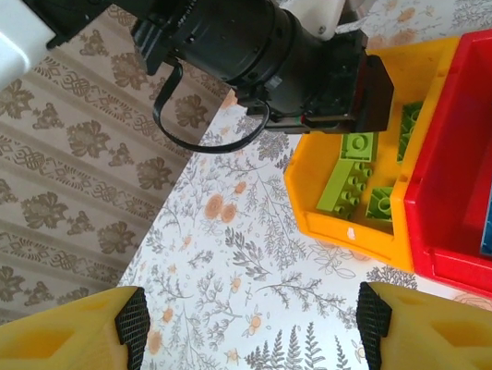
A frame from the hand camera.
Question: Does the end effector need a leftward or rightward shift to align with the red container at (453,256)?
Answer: Right.

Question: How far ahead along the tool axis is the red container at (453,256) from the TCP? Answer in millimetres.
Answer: 118 millimetres.

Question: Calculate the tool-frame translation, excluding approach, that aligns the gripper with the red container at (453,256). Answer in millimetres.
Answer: 136 millimetres to the right; 84 millimetres down.

